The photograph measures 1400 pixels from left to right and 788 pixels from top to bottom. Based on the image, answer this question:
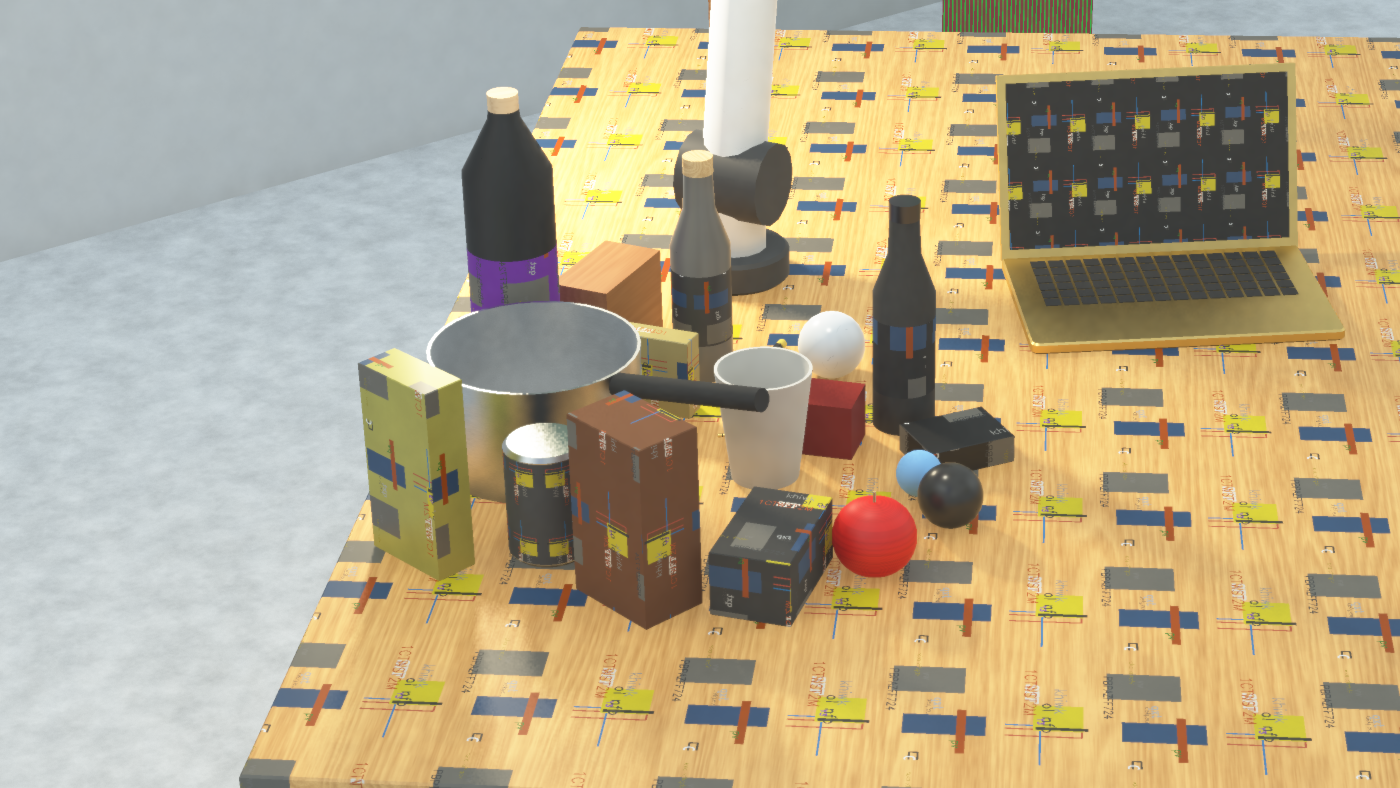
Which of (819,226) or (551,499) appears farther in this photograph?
(819,226)

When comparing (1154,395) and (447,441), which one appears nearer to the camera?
(447,441)

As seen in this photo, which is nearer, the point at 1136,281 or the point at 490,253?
the point at 490,253

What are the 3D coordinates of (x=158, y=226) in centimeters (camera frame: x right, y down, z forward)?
(-103.6, -32.0, 545.3)

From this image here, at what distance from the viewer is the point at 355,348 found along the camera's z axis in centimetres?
494.8

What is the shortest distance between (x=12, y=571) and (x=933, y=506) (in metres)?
2.16

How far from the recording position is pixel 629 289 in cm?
285.9

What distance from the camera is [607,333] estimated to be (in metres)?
2.73

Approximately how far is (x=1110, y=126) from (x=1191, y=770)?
1009 millimetres

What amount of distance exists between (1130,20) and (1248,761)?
14.102 ft

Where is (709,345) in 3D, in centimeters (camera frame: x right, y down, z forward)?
(0.9, -4.8, 281.9)

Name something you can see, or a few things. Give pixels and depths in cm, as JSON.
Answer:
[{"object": "ball", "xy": [950, 495], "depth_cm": 252.6}]

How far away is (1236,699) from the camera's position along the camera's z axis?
230.1 cm

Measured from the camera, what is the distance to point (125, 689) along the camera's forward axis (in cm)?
398.7

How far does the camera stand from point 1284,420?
2730mm

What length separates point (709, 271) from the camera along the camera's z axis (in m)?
2.78

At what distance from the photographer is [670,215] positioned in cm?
321.6

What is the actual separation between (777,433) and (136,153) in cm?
307.1
